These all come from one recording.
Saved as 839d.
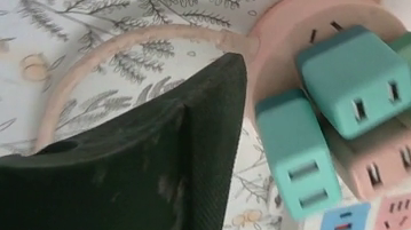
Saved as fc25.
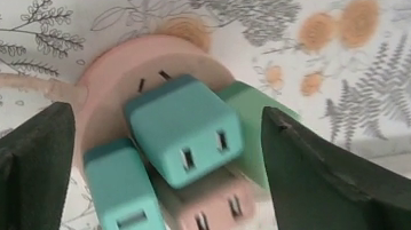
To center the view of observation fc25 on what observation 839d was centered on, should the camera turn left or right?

left

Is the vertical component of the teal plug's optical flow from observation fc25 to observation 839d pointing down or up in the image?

up

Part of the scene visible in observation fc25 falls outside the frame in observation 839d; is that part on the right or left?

right

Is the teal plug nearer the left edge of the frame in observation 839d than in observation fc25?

no

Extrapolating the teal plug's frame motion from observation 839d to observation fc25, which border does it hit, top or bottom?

bottom

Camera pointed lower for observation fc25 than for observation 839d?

no

